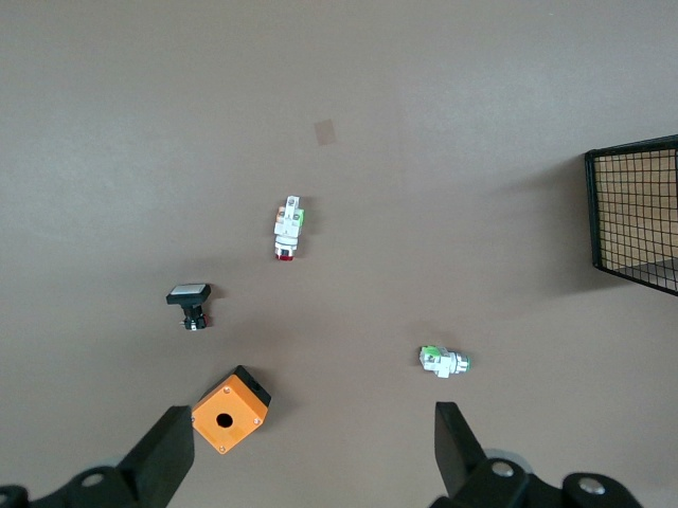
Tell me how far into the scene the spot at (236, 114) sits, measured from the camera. 0.521 meters
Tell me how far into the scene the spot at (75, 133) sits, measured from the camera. 0.528 meters
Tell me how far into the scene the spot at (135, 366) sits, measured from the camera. 0.588 meters
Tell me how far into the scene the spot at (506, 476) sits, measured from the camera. 0.101 meters
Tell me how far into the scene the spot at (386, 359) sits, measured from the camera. 0.581 meters
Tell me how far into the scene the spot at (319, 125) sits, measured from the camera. 0.522 meters
